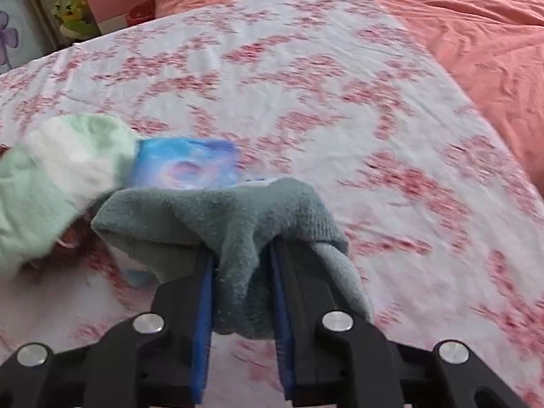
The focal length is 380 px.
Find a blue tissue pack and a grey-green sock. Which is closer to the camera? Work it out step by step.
Blue tissue pack: pixel (184, 164), depth ≈ 18.9 cm
Grey-green sock: pixel (233, 226), depth ≈ 11.0 cm
Compare the depths: 11.0 < 18.9
Closer: grey-green sock
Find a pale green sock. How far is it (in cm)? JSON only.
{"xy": [41, 202], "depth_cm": 16.8}
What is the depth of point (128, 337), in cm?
6.9
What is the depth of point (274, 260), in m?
0.103
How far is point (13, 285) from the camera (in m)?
0.183
